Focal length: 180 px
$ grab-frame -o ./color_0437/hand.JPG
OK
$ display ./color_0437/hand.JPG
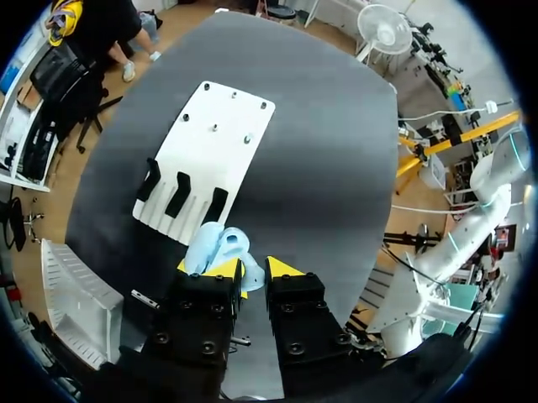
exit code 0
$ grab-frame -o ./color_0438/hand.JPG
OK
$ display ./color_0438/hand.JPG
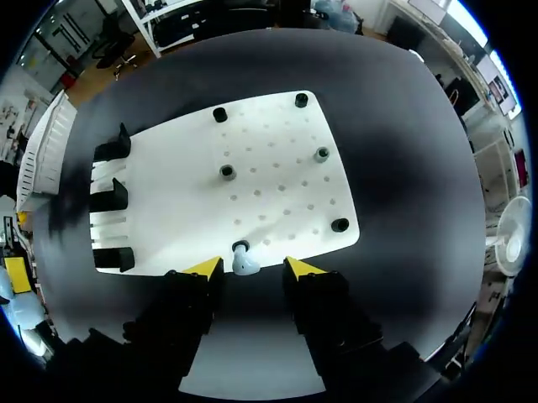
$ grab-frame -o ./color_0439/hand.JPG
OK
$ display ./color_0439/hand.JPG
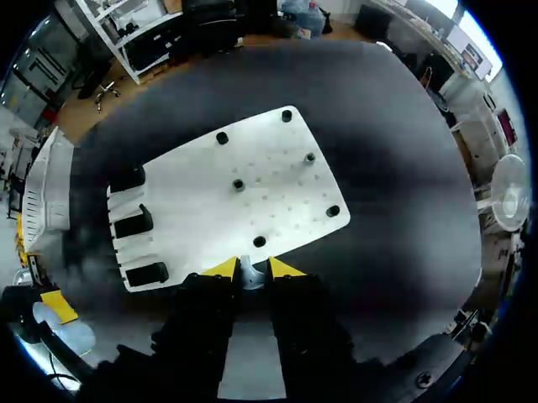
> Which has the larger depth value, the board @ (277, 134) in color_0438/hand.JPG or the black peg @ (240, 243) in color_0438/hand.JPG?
the board
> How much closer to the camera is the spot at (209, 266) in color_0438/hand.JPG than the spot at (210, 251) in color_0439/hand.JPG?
0.081 metres
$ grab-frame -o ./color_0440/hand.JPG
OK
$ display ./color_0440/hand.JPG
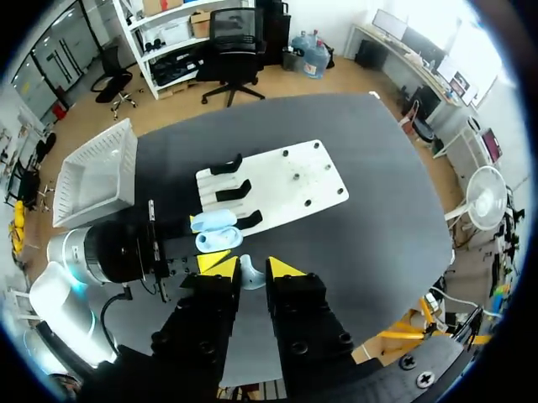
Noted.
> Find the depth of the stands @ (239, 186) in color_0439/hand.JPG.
0.180 metres
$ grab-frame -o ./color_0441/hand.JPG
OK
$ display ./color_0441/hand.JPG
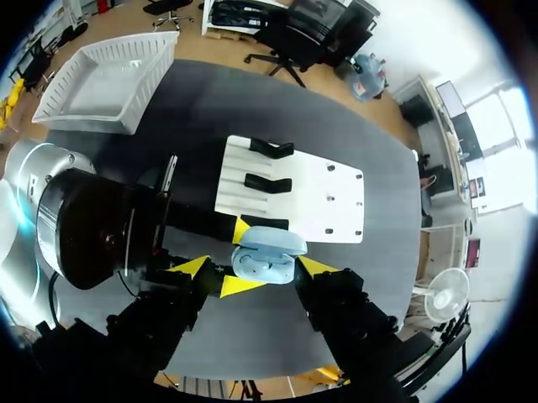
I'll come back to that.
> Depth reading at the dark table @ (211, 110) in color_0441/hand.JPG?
0.292 metres
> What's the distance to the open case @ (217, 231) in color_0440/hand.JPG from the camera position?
0.181 metres
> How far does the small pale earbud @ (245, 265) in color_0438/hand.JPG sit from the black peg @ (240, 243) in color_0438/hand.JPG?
0.024 metres
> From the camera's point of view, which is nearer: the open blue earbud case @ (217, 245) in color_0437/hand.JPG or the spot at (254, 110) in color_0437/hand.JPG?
the open blue earbud case @ (217, 245) in color_0437/hand.JPG
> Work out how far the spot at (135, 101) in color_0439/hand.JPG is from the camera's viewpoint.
0.244 metres
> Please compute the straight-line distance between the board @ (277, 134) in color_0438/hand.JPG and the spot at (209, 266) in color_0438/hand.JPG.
0.122 metres
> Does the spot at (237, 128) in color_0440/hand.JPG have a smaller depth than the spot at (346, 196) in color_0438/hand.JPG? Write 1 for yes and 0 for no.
0
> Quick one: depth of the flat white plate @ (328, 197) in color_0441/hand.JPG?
0.315 metres
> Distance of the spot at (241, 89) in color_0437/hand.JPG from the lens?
0.313 metres
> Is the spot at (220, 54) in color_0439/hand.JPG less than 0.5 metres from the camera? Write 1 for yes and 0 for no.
1
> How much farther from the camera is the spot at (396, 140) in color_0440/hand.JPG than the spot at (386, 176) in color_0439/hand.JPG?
0.239 metres
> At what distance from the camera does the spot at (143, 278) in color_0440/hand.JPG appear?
0.167 metres
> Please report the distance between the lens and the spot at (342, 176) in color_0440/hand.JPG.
0.372 metres
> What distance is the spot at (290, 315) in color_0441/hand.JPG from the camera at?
0.265 metres
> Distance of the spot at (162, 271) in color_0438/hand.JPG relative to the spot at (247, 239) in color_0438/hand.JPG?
0.089 metres
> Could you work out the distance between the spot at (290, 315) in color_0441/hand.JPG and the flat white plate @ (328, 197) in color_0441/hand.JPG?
0.231 metres
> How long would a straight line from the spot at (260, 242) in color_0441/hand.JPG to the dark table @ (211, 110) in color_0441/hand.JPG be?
0.273 metres
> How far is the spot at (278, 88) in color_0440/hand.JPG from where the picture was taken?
1.556 metres
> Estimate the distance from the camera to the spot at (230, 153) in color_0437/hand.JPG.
0.289 metres
